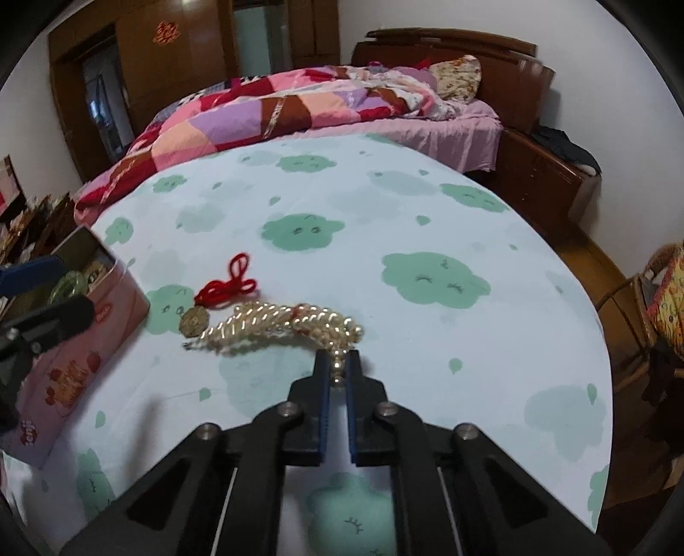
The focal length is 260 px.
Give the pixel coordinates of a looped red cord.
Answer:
[226,288]

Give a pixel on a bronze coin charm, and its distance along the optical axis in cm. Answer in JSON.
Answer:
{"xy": [193, 321], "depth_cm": 15.5}

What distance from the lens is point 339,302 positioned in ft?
0.516

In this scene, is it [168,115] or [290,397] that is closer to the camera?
[290,397]

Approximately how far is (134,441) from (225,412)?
0.221 feet

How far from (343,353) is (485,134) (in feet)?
4.641

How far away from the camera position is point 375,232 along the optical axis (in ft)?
0.633

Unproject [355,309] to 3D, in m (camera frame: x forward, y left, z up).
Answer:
(0.153, -0.012, -0.010)

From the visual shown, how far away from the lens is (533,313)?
0.133m

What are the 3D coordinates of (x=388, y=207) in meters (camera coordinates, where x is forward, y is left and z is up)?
(0.211, -0.047, 0.071)

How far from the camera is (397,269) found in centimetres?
16.9

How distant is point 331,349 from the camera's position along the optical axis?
127mm

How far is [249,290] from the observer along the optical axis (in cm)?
16.3

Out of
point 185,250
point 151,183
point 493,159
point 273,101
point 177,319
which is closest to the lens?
point 177,319

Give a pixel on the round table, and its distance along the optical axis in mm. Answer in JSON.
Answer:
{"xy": [427, 205], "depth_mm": 210}

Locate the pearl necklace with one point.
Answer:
[278,322]

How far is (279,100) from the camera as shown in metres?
0.757

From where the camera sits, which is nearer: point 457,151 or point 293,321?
point 293,321

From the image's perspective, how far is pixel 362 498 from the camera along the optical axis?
0.286 feet

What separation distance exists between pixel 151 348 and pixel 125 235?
18.0 cm

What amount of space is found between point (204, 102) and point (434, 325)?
1201 mm
